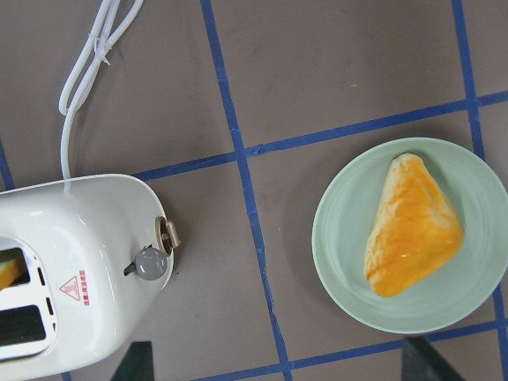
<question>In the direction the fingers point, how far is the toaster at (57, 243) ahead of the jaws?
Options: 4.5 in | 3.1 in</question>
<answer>4.5 in</answer>
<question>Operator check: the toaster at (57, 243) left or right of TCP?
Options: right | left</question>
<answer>left</answer>
